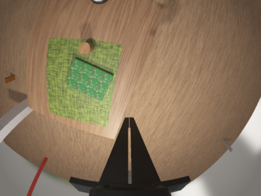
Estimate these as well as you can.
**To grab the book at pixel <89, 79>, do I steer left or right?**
left

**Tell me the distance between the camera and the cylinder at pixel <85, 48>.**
about 14.5 inches

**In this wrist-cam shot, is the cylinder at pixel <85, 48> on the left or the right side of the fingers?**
left

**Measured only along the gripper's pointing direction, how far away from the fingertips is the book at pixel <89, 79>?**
about 12.2 inches

